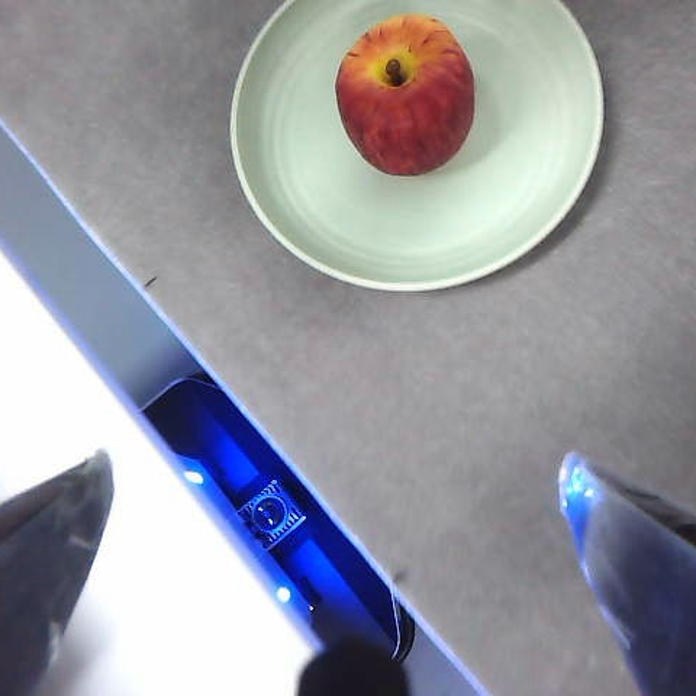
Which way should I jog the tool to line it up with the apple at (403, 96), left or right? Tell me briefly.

The apple at (403, 96)? right.

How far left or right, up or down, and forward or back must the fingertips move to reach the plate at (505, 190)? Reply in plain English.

0.092 m to the right, 0.021 m up and 0.258 m forward to reach the plate at (505, 190).

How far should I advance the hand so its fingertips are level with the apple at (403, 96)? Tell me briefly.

0.215 m forward.

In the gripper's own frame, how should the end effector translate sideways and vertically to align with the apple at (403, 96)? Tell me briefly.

It's 0.030 m to the right and 0.070 m up.

